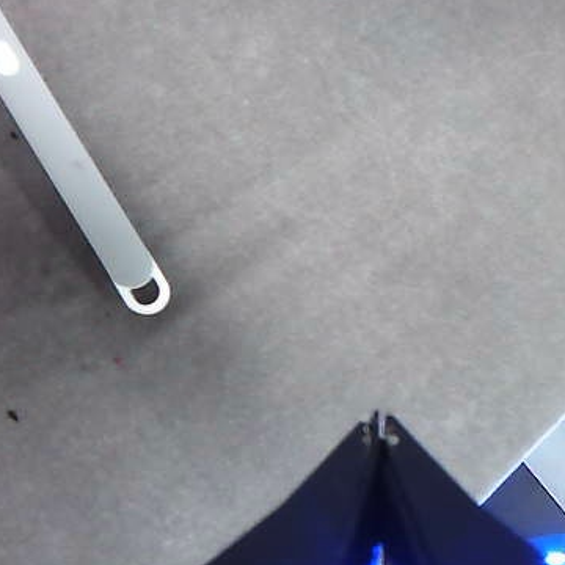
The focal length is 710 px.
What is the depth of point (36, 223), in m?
0.303
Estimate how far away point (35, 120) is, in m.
0.299
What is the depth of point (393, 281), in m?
0.337
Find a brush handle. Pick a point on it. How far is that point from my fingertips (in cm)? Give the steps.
Where the fingertips would meet: pixel (378, 440), depth: about 13.3 cm
Brush handle: pixel (51, 149), depth: about 29.8 cm
Forward = object depth - fingertip depth = 29.8 - 13.3 = 16.5 cm
Right of the fingertips: about -13.7 cm
Down from the fingertips: about -8.8 cm
Distance = sqrt(forward^2 + right^2 + down^2) = sqrt(16.5^2 + (-13.7)^2 + (-8.8)^2) = 23.2 cm
